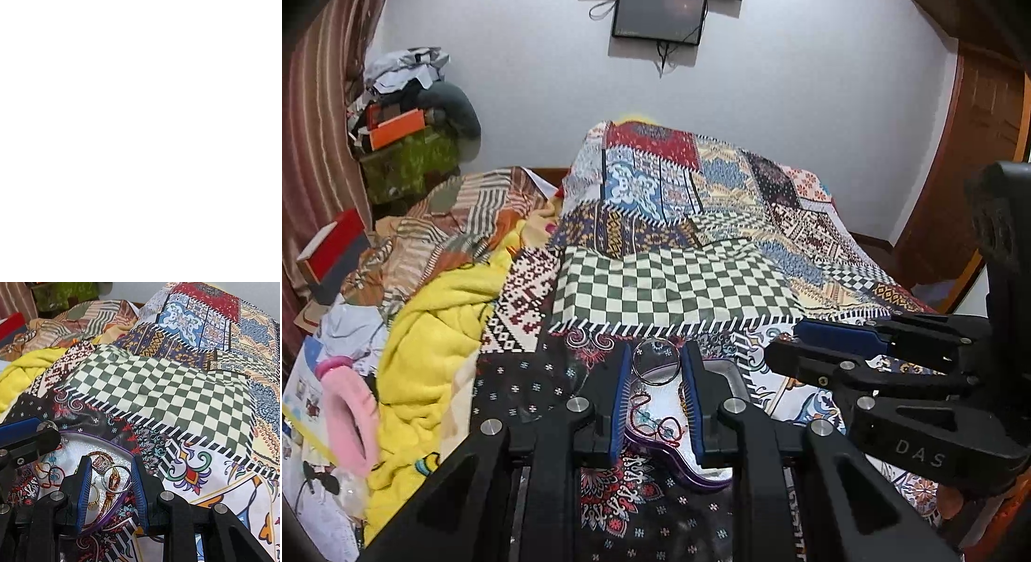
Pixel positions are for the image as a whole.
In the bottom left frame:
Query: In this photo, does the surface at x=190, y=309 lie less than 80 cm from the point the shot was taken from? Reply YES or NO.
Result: YES
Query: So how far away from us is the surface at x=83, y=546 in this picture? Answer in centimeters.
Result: The z-distance from the camera to the surface at x=83, y=546 is 12.9 cm.
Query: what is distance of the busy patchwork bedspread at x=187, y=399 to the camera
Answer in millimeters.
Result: From the lens, the busy patchwork bedspread at x=187, y=399 is about 203 mm away.
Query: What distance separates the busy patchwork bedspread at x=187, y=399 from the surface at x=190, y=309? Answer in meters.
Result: The vector from the busy patchwork bedspread at x=187, y=399 to the surface at x=190, y=309 has a length of 0.391 m.
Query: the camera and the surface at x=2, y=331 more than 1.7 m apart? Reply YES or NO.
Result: NO
